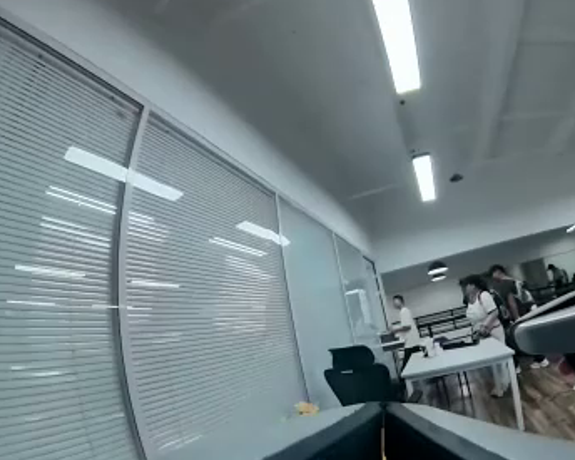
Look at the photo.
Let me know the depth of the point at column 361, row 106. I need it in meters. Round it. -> 2.84 meters
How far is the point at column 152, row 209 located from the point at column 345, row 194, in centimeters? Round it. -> 315 centimeters
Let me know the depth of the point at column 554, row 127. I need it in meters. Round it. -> 2.54 meters
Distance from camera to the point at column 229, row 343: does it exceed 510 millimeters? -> Yes
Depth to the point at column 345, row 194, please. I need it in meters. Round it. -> 3.90 meters
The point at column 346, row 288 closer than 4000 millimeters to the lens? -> Yes
